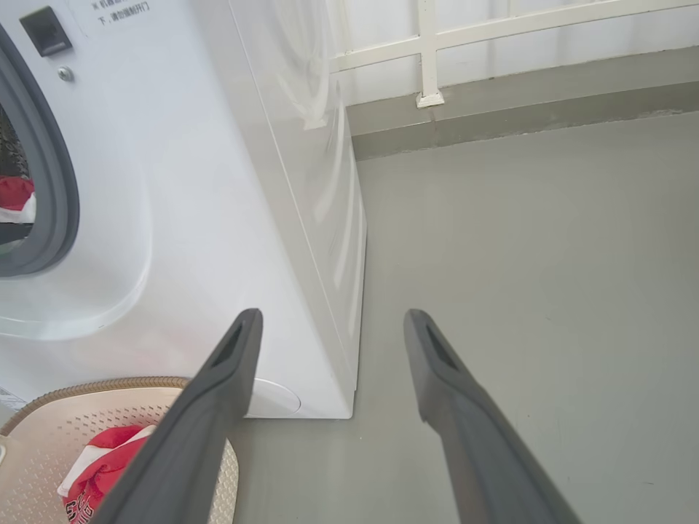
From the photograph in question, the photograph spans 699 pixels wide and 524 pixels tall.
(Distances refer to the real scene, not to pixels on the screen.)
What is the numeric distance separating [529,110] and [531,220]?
0.332 m

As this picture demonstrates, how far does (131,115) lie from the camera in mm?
183

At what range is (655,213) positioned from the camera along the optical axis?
1.913ft

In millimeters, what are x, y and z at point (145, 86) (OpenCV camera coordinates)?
(-105, -90, 171)

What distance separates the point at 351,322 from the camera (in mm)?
435

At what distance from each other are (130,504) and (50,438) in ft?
1.643

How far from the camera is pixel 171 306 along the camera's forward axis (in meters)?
0.287

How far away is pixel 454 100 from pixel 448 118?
4.16 inches

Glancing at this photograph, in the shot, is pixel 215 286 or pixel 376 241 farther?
pixel 376 241

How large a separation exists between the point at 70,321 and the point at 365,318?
14.51 inches

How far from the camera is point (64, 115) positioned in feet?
0.655

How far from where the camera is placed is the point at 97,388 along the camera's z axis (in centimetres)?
38.1

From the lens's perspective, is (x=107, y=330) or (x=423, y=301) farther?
(x=423, y=301)

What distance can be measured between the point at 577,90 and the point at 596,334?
627 mm

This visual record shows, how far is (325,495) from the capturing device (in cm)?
36.9

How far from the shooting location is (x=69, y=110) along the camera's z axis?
197 millimetres

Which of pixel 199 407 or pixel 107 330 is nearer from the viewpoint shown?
pixel 199 407

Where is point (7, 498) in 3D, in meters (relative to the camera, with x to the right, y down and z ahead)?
(-0.375, 0.262, 0.341)

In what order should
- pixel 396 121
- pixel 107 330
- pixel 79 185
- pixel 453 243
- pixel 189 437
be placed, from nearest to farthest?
1. pixel 189 437
2. pixel 79 185
3. pixel 107 330
4. pixel 453 243
5. pixel 396 121

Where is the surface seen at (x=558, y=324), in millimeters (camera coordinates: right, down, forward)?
(266, 80, 473)

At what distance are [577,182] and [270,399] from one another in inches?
25.89

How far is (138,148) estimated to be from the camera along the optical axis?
0.641 ft

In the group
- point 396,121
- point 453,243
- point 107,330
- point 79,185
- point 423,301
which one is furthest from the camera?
point 396,121
